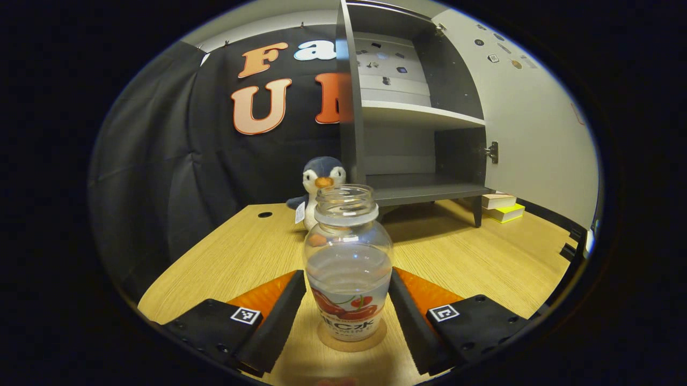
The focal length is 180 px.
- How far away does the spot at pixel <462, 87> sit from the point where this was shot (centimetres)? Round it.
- 33 cm
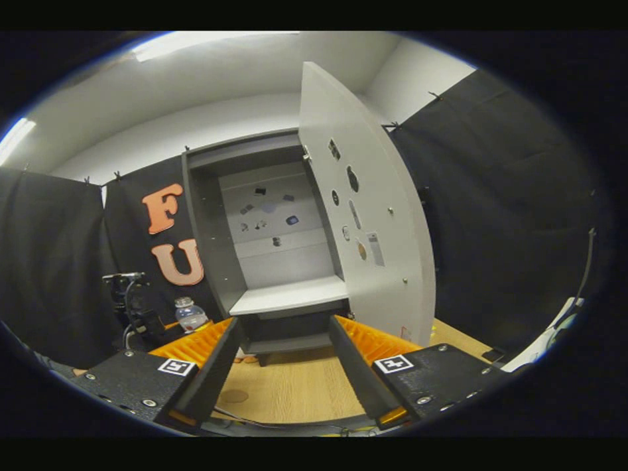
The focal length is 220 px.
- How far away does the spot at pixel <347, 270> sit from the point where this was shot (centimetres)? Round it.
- 54 cm
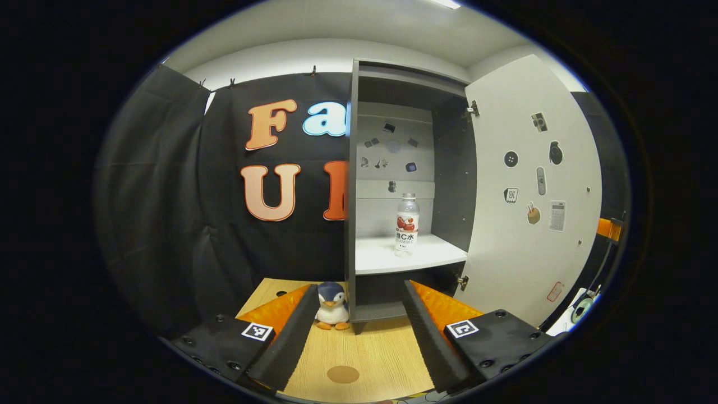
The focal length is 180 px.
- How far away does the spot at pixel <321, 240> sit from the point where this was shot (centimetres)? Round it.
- 83 cm
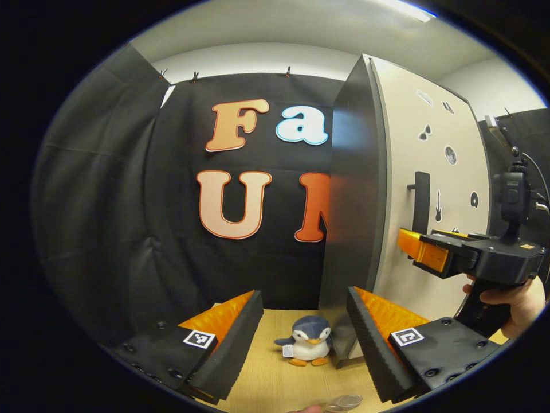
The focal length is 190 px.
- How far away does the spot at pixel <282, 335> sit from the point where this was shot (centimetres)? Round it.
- 52 cm
